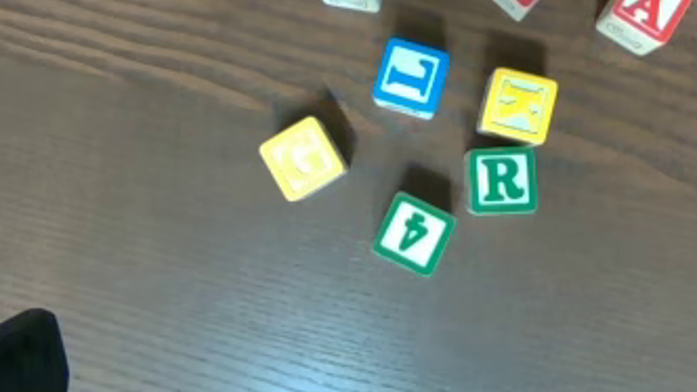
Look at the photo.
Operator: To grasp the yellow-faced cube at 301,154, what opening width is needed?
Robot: 31mm
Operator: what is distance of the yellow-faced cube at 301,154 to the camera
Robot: 318mm
